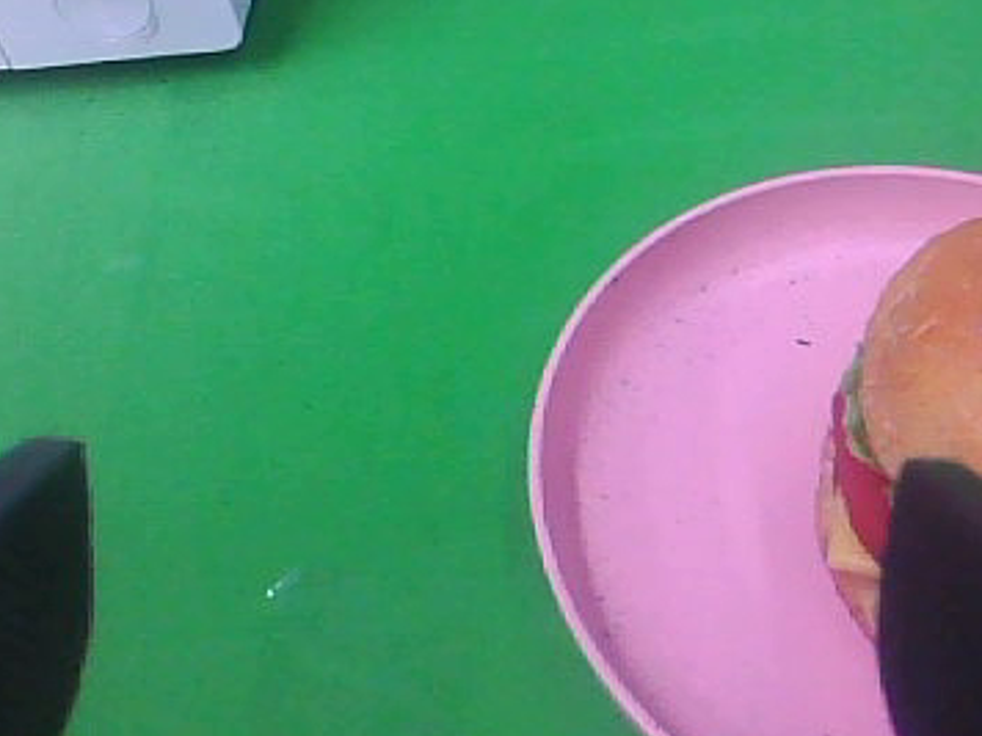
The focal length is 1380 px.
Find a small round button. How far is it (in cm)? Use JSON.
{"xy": [97, 1], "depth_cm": 50.6}
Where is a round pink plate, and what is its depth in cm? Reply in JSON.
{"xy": [693, 376], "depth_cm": 41.3}
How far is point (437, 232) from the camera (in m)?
0.47
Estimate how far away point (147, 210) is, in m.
0.49
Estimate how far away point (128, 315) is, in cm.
45.8
